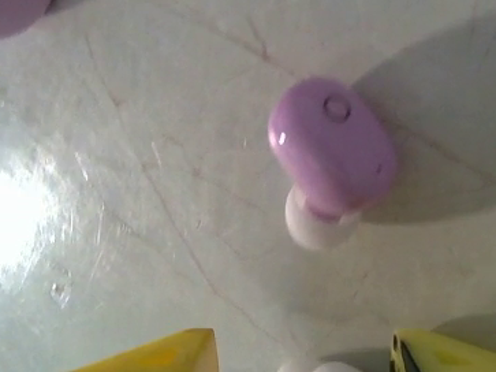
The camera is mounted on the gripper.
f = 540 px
Teleop here, how wide is the purple earbud at pixel 334,147 so I can set the jaws (inches)? -> 0.6 inches
distance camera the purple earbud at pixel 334,147
I need it in inches. -> 3.0 inches
